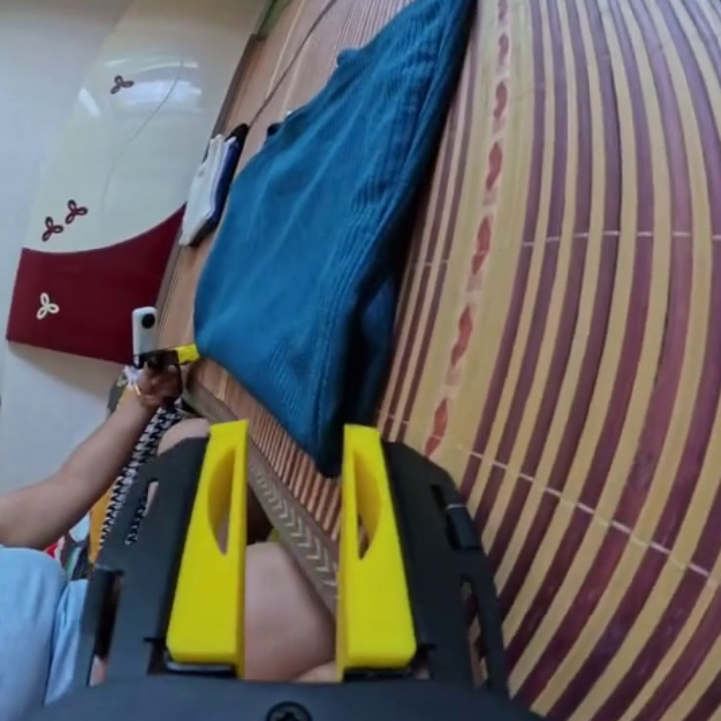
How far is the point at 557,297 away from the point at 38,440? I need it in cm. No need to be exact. 214 cm
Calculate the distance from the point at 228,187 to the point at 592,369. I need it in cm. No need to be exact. 133 cm
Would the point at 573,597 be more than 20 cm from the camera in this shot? No
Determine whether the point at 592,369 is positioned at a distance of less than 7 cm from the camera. No
